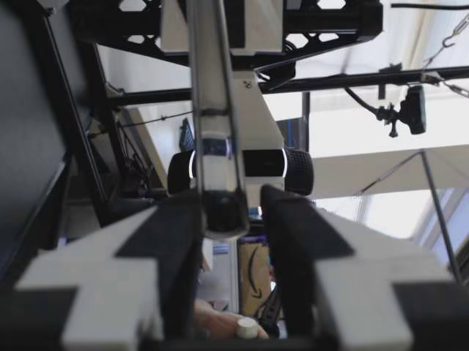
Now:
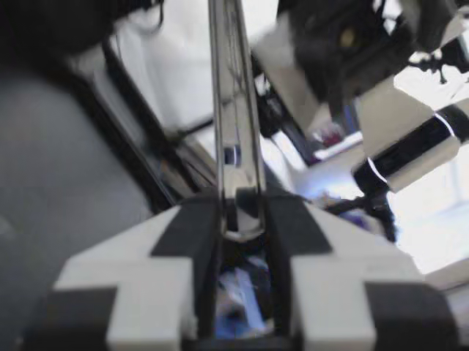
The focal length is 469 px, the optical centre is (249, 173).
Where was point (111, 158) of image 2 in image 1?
[41, 98]
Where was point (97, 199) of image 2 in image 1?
[12, 138]
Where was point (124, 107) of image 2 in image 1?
[72, 48]
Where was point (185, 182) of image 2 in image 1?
[111, 146]
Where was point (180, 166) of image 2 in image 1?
[111, 128]
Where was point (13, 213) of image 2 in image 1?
out of view
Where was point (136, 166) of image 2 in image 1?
[66, 114]
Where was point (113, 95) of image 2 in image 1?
[65, 31]
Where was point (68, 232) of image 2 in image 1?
out of view
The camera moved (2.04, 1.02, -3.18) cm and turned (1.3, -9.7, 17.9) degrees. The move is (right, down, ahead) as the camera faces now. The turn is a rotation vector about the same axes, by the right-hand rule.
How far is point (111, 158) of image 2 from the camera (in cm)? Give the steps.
Match in image 1: (41, 98)
Lens distortion: small
Corrected for the turn = (41, 98) rotated by (-1.3, 9.7, -17.9) degrees = (119, 164)
Shift in x = 119 − 111 = 8 px, too small to triangulate
Depth by eye ≈ 73.1 cm
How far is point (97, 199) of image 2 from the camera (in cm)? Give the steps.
Match in image 1: (12, 138)
Lens distortion: small
Corrected for the turn = (12, 138) rotated by (-1.3, 9.7, -17.9) degrees = (106, 208)
Shift in x = 106 − 97 = 9 px, too small to triangulate
Depth by eye ≈ 64.6 cm
